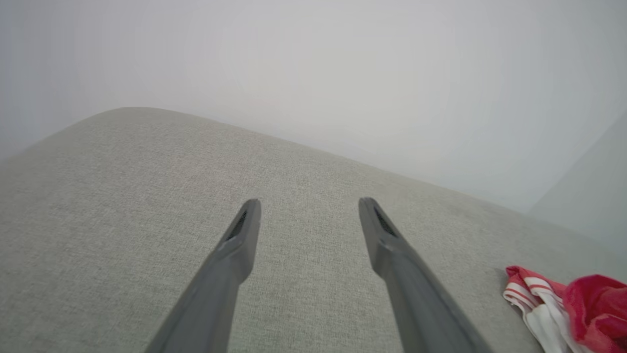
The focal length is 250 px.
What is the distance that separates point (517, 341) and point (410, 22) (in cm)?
49.1

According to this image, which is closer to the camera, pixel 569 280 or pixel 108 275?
pixel 108 275

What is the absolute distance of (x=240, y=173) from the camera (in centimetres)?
29.9

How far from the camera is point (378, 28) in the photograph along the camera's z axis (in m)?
0.452

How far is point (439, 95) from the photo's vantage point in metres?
0.527

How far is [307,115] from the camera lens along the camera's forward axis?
54.8 centimetres

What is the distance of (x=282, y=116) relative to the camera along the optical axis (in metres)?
0.548

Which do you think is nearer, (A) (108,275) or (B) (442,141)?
(A) (108,275)

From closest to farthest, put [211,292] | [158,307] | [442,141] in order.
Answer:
[211,292] → [158,307] → [442,141]

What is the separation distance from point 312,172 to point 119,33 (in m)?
0.474

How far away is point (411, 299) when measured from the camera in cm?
6.5

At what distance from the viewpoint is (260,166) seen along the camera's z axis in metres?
0.324

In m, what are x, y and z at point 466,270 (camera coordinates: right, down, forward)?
(0.166, 0.101, 0.270)

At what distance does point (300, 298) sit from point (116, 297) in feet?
0.411

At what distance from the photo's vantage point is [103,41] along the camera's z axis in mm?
456

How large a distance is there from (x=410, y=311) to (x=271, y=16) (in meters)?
0.507

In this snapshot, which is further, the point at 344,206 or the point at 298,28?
the point at 298,28

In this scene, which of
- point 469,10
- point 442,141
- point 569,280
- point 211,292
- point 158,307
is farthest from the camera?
point 442,141

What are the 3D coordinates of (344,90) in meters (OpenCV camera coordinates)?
(0.065, -0.182, 0.521)

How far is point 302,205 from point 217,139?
175mm

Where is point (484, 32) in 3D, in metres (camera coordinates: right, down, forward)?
(0.329, -0.277, 0.457)

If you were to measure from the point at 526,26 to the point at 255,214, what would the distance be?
0.637 meters

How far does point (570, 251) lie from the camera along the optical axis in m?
0.397
